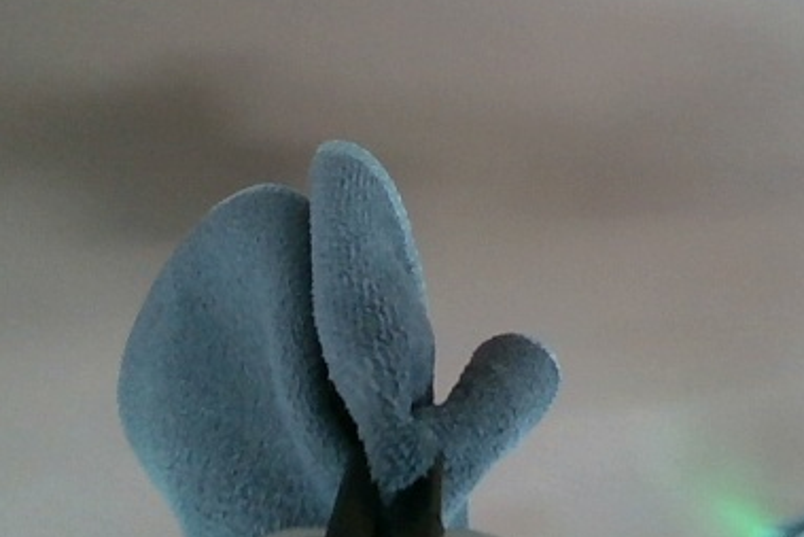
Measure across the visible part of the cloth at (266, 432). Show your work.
True size ≈ 6.0 cm
Opposite edges: (174, 515), (425, 290)
Apparent size = √((425 − 174)² + (515 − 290)²) = 337 px
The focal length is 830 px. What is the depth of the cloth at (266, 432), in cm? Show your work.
Depth = focal length × true size ÷ apparent size = 830 × 6.0 ÷ 337 = 14.8 cm
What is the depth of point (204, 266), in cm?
16.3
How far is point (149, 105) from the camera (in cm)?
43.0
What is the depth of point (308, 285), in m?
0.160
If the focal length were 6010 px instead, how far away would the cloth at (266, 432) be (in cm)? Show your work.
Depth = focal length × true size ÷ apparent size = 6010 × 6.0 ÷ 337 = 107.0 cm
